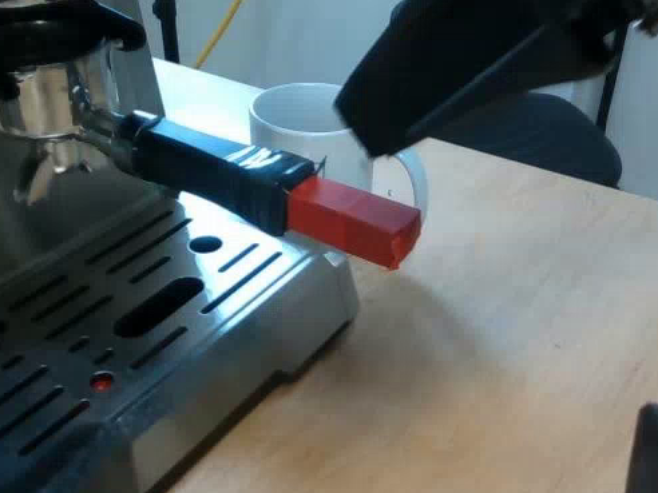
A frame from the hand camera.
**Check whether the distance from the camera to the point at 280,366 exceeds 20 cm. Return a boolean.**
True

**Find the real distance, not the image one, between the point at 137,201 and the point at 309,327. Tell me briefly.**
Straight line: 13.4 cm.

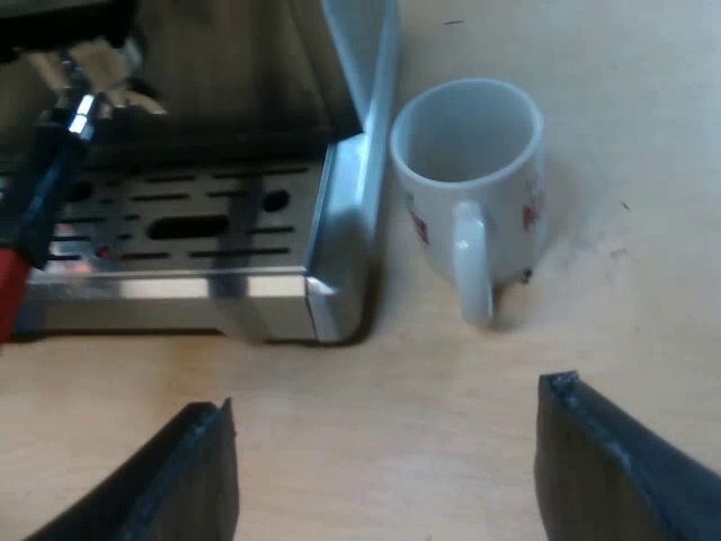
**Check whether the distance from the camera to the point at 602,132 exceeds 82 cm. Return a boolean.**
False

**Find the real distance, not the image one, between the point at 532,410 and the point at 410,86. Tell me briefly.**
Straight line: 28.8 cm.

